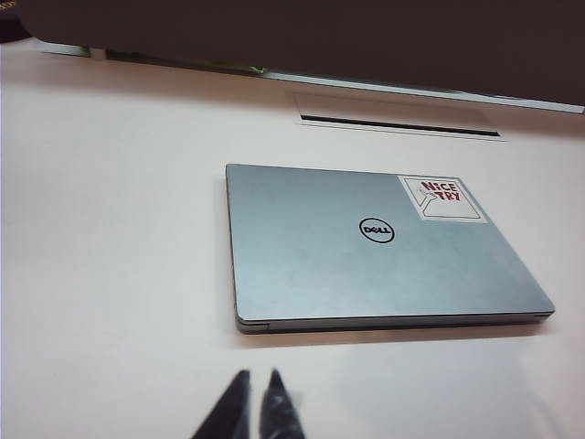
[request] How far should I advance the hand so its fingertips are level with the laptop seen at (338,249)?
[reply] 30.0 cm.
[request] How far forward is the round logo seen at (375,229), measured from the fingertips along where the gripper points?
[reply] 34.2 cm.
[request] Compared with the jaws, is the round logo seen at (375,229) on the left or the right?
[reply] Right.
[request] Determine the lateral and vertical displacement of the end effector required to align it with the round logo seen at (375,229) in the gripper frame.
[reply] 9.1 cm to the right, 15.6 cm down.
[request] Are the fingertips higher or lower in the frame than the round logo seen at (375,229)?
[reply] Lower.
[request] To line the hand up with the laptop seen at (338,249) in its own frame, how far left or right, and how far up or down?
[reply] 4.6 cm to the right, 15.7 cm down.
